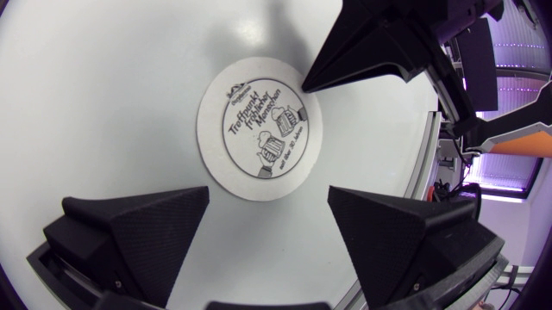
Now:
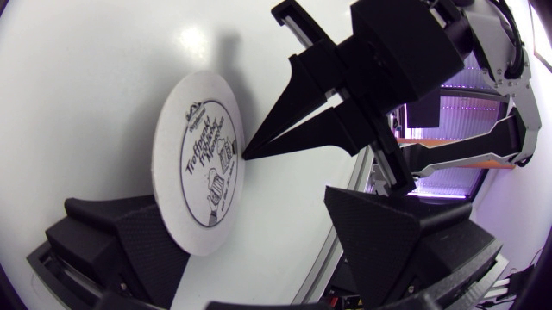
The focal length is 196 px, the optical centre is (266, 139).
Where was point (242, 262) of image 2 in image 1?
[327, 219]
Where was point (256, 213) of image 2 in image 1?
[342, 169]
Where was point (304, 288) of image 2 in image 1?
hidden
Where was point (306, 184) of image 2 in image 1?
[382, 150]
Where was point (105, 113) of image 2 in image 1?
[216, 68]
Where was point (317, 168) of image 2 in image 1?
[391, 136]
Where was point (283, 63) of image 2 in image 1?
hidden
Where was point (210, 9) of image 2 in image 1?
out of view
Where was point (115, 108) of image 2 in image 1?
[224, 64]
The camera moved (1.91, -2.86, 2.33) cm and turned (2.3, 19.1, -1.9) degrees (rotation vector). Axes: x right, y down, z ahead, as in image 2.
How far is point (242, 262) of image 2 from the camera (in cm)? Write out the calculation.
Same point in image 1: (327, 219)
Lens distortion: too large to triangulate
Estimated depth ≈ 15.6 cm
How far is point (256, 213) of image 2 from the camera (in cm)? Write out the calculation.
Same point in image 1: (342, 169)
Lens distortion: small
With the camera's turn undone = (342, 169) rotated by (-2.3, -19.1, 1.9) degrees = (272, 176)
Disparity in y = 176 − 213 = -37 px
Pixels from centre = 176 − 139 = 37 px
Depth = (focal length × move down − pixels from centre × move ahead) ÷ disparity = (196 × (-2.86) − 37 × 2.33) ÷ (-37) = (-560.56 − 86.21) ÷ (-37) = -646.77 ÷ (-37) = 17.5 cm
